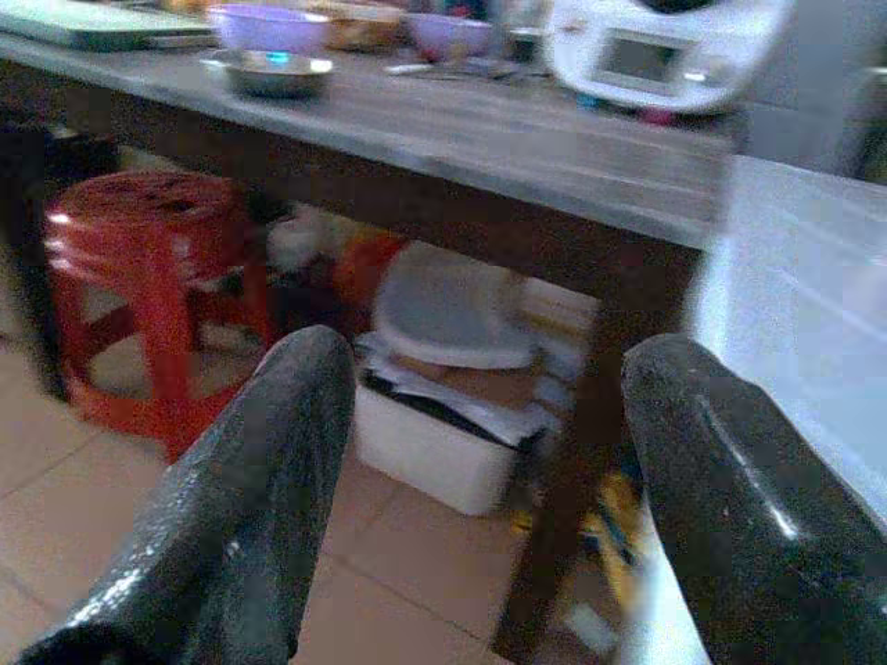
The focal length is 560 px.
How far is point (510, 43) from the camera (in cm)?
98.1
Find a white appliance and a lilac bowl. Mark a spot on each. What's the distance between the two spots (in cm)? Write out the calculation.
White appliance: pixel (620, 51), depth: about 76.2 cm
Lilac bowl: pixel (435, 33), depth: about 94.2 cm
Gap across the image: about 27.8 cm
Depth gap = 94.2 - 76.2 = 18.0 cm
Straight-line distance = sqrt(gap across the image^2 + depth gap^2) = sqrt(27.8^2 + 18.0^2) = 33.1 cm
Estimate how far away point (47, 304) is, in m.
1.05
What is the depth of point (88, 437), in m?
1.11
